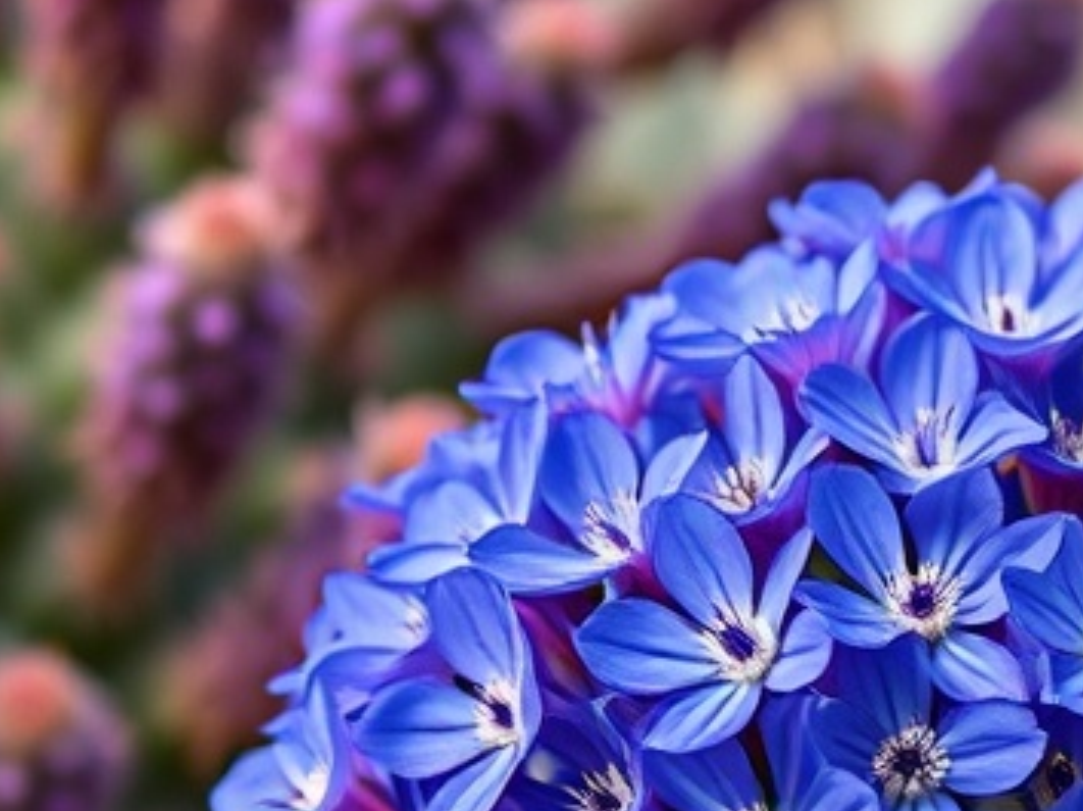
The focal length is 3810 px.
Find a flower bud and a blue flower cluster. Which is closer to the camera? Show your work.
Flower bud: pixel (185, 374), depth ≈ 48.5 cm
Blue flower cluster: pixel (1008, 708), depth ≈ 34.7 cm
Comparison: 34.7 < 48.5
Closer: blue flower cluster
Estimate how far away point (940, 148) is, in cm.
56.4
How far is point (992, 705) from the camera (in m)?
0.347
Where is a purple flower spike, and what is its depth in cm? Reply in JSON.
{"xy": [380, 102], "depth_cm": 50.1}
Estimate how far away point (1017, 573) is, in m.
0.347
